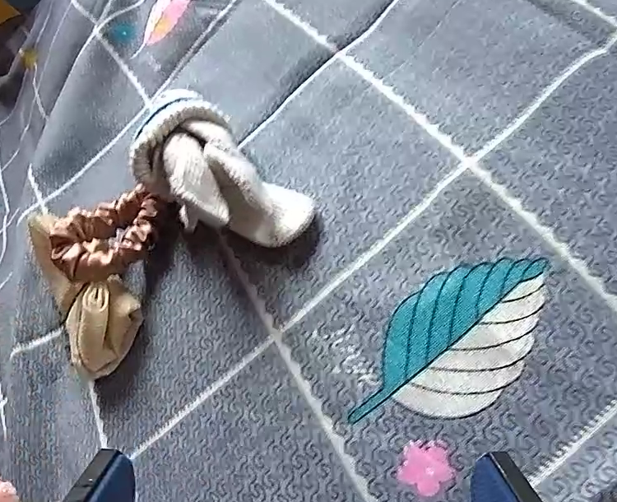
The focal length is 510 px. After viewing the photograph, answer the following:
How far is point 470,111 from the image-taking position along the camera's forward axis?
0.673 feet

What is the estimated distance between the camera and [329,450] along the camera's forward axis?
0.557 feet

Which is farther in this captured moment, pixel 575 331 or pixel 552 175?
pixel 552 175

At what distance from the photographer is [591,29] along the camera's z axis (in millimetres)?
191

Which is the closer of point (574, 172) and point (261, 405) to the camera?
point (574, 172)

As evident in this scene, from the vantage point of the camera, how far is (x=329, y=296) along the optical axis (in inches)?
7.82

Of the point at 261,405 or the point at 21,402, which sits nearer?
the point at 261,405

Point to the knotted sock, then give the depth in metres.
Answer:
(214, 177), 0.216 metres

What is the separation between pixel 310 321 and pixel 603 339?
4.34 inches

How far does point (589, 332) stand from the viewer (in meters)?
0.14

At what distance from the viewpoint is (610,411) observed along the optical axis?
0.425 ft

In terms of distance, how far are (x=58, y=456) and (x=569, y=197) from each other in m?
0.27

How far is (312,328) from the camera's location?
19.6 centimetres

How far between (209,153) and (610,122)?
0.17 metres

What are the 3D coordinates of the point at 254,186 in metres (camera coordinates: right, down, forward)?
(-0.023, -0.028, 0.213)

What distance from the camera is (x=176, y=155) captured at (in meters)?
0.22

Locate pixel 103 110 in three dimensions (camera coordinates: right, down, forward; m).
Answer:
(-0.150, -0.107, 0.344)

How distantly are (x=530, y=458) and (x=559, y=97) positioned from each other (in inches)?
5.60
